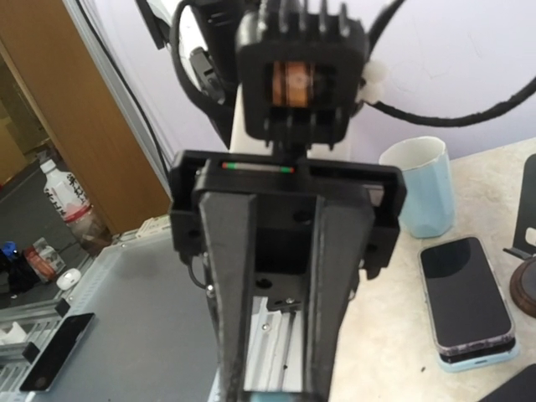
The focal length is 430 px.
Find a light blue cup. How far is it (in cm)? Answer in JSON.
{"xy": [432, 186], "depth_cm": 47.4}
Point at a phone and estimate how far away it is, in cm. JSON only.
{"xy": [470, 314], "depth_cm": 37.2}
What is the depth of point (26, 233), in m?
4.069
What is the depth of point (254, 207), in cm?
16.0
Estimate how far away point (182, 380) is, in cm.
48.2
